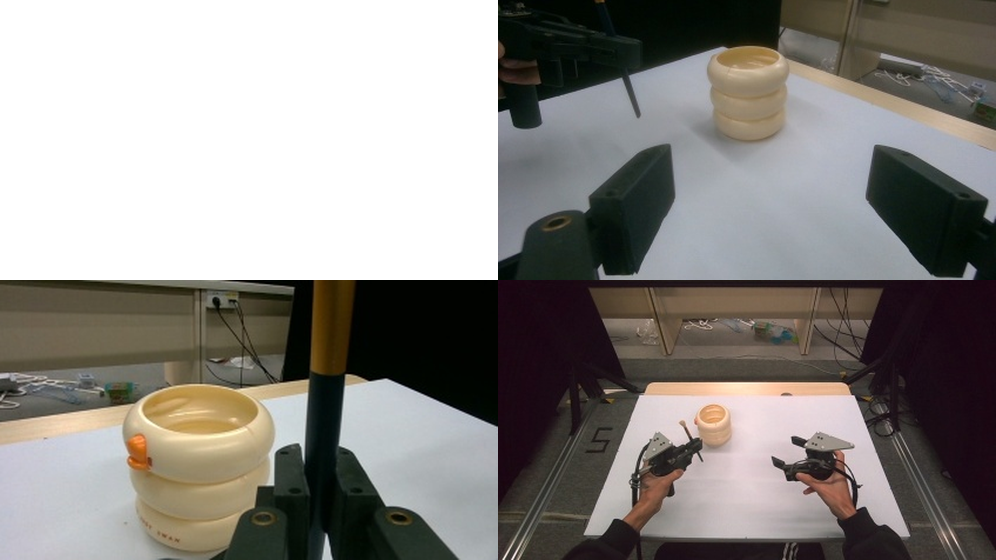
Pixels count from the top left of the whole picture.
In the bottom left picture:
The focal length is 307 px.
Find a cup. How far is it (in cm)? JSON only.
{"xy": [198, 466], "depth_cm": 18.1}
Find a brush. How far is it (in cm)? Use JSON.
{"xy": [327, 386], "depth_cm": 7.6}
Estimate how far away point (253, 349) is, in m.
1.799
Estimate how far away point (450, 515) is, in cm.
30.5
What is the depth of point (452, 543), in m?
0.272
